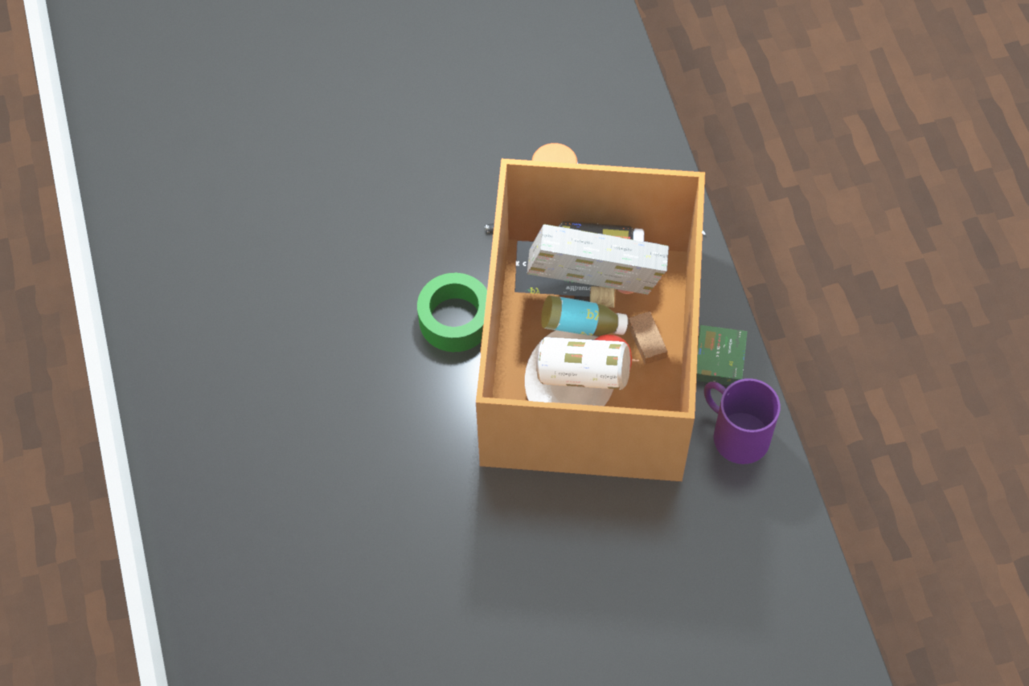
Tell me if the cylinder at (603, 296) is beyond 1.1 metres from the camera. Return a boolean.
True
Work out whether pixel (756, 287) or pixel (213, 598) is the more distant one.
Pixel (756, 287) is further away.
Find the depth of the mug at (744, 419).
Depth: 2.6 metres.
